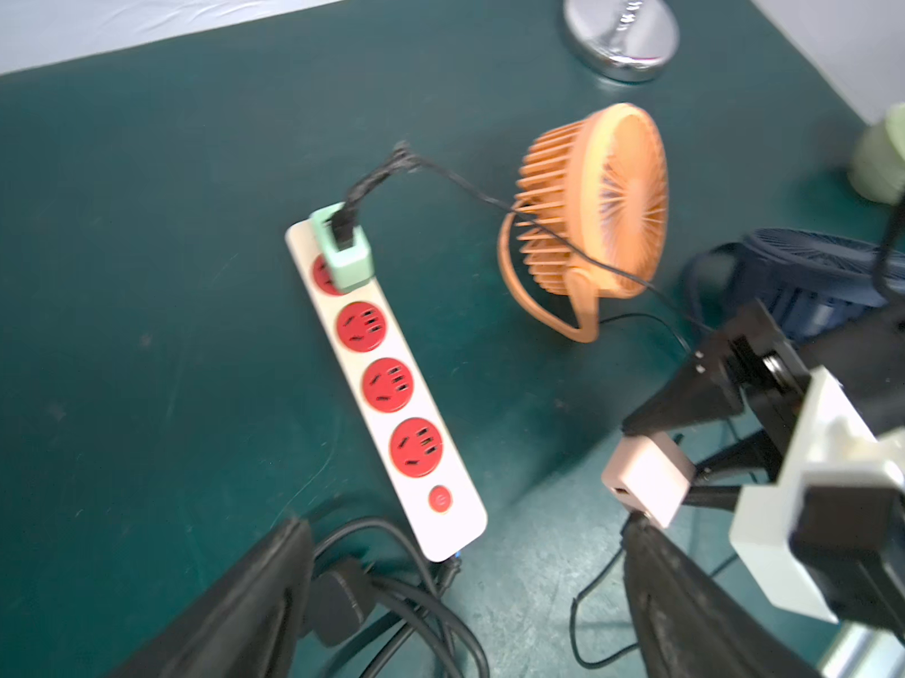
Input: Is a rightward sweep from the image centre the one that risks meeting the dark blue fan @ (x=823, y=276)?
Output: Yes.
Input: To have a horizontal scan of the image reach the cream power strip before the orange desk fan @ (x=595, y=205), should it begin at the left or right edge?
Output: Left.
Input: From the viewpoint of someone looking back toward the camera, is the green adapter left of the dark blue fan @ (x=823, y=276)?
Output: No.
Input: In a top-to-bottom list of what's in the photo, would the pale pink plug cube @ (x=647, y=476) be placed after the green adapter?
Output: Yes.
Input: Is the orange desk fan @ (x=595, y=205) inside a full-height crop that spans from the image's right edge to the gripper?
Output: Yes.
